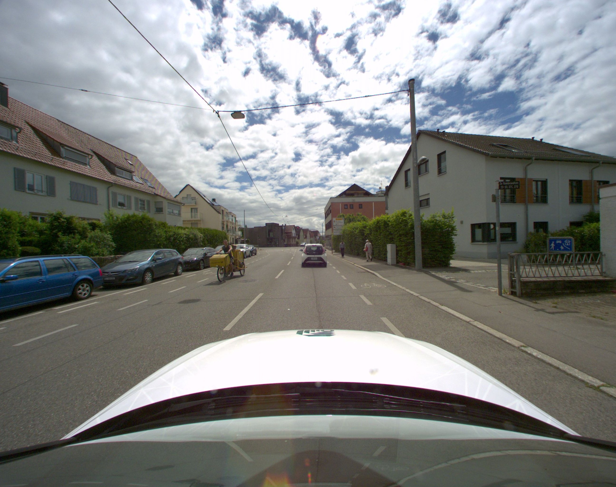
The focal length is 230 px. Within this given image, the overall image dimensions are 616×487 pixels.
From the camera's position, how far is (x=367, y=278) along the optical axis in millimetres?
9765

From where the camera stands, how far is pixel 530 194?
15217 millimetres

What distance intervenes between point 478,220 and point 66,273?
2011 cm

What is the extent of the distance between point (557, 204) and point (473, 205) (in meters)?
5.92

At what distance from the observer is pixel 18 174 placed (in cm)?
1547

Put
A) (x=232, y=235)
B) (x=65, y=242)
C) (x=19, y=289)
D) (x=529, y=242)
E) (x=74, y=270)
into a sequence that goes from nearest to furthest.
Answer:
1. (x=19, y=289)
2. (x=74, y=270)
3. (x=65, y=242)
4. (x=529, y=242)
5. (x=232, y=235)

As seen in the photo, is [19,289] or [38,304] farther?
[38,304]

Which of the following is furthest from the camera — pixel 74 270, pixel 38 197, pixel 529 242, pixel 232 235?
pixel 232 235

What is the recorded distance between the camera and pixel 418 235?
11.1 m

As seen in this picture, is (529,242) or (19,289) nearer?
(19,289)

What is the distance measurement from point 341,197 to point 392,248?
34737 millimetres

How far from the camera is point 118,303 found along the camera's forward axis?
6584 millimetres

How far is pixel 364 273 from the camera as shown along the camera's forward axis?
447 inches

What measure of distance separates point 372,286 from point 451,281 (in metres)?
2.77

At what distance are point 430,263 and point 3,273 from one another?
580 inches

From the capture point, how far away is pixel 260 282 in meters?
9.11

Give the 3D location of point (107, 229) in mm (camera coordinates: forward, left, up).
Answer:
(15192, 13514, 813)

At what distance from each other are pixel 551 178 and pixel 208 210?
151 feet

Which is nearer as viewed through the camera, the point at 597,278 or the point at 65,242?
the point at 597,278

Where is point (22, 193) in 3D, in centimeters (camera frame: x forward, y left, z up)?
(1575, 1981, 326)

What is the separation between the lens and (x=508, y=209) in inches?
584

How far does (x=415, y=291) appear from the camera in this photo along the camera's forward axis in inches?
272

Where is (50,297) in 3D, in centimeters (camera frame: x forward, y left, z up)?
(640, 725, -153)
